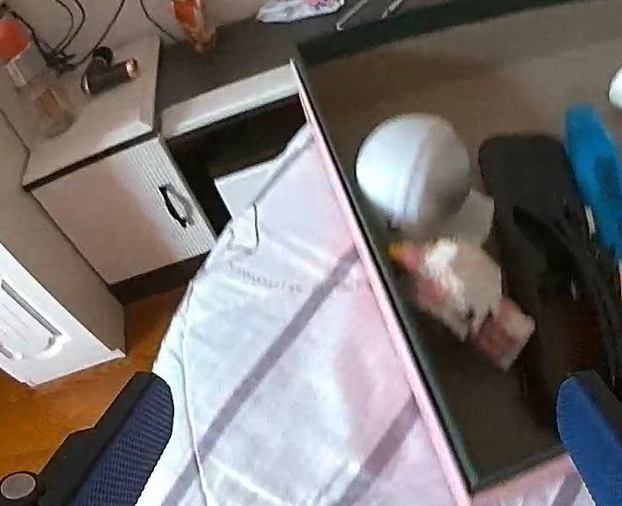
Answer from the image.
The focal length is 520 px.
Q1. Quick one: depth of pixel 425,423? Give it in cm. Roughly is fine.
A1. 18

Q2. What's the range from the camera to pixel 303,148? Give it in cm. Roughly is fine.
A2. 30

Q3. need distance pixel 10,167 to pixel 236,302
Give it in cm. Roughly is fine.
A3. 85

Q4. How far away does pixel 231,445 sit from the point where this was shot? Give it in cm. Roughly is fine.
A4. 20

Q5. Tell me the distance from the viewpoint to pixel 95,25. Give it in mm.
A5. 1041

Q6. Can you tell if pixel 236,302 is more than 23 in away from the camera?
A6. No

